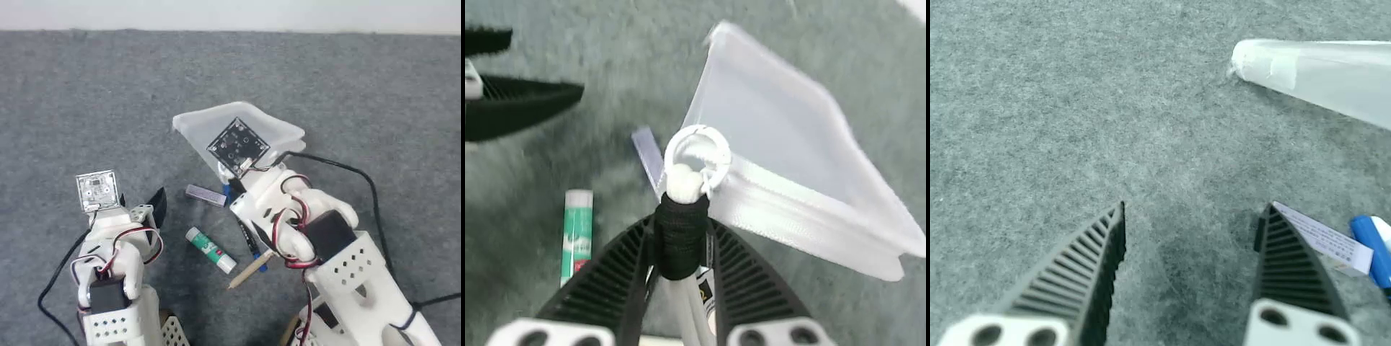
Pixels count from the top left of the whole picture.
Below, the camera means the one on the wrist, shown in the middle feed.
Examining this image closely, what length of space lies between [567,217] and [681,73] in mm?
160

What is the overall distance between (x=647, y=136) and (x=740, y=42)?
14.1 cm

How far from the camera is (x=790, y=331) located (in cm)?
7.5

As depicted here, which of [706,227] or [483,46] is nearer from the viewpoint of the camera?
[706,227]

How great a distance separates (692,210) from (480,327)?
0.649 feet

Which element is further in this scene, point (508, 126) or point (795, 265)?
point (795, 265)

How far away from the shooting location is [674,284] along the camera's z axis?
0.13 metres

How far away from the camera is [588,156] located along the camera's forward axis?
0.26 metres

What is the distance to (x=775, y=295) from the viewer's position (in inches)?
3.52

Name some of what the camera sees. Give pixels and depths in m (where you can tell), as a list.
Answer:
- glue stick [577, 233]: 0.227 m
- pouch [789, 166]

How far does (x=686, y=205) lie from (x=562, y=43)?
237 mm

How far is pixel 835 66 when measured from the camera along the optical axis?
339 mm

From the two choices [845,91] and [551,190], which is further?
[845,91]

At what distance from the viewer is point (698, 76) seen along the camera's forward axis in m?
0.30

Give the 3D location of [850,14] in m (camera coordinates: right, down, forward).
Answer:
(0.165, -0.178, 0.363)

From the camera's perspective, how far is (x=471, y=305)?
22.0 cm

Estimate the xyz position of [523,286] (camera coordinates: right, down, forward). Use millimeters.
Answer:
(-126, 80, 230)

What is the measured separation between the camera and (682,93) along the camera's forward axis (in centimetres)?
29.4
